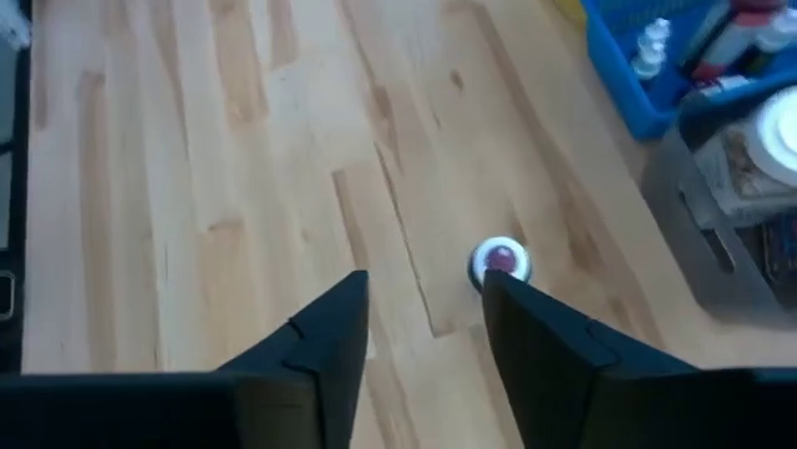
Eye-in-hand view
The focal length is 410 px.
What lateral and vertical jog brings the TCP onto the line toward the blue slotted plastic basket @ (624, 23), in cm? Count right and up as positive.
[+16.9, +9.2]
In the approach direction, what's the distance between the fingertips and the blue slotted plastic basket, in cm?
25.5
